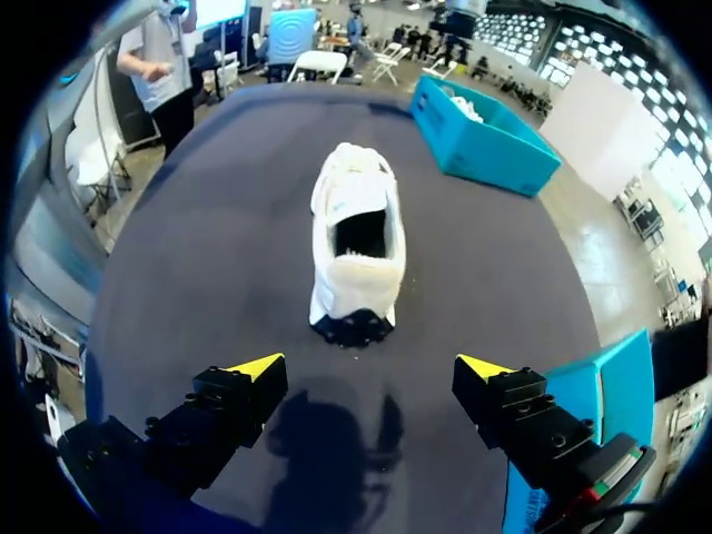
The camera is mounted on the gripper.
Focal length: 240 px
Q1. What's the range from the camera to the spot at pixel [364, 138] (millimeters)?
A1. 457 mm

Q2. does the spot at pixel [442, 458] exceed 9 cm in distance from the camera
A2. yes

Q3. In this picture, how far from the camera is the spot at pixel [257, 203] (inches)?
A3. 12.6 in

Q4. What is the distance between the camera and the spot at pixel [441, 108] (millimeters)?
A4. 410 mm

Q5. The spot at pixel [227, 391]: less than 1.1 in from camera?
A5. no

